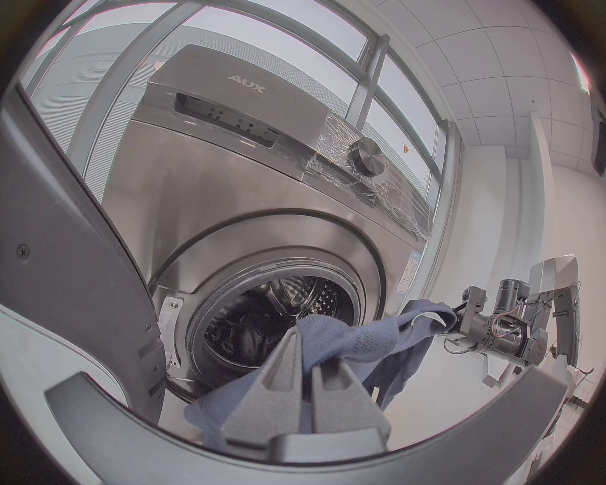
With point x=252, y=232 set to zero depth, point x=292, y=317 sits at 40.0 centimetres.
With point x=220, y=248 set to zero depth, point x=348, y=220 sits at 5.7 centimetres.
With point x=275, y=144 set to zero depth, point x=401, y=132 sits at 111.0 centimetres.
From the look of it, point x=154, y=259 is 14.3 centimetres from the camera.
The actual distance between point x=252, y=232 and point x=154, y=259 is close to 12.0 centimetres.
Taking depth into account, point x=401, y=132 and point x=275, y=144 are 177.9 centimetres apart.
